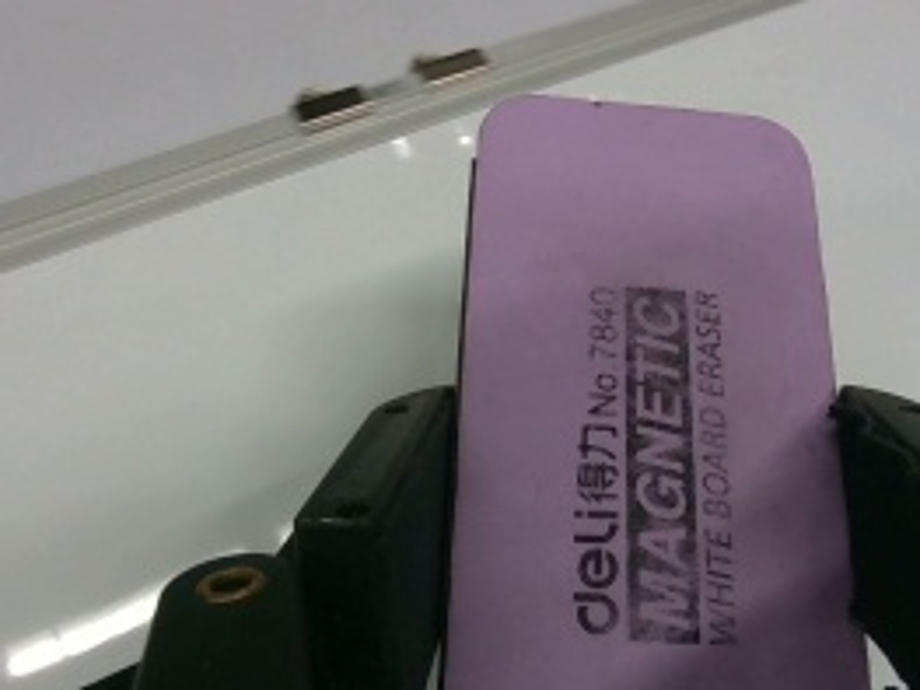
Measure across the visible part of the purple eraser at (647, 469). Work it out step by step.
True size ≈ 4.4 cm
Opposite edges: (459, 469), (837, 469)
Size in the image = 837 − 459 = 378 px
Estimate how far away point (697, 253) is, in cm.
9.7
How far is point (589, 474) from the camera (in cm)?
8.5
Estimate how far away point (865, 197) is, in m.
0.200
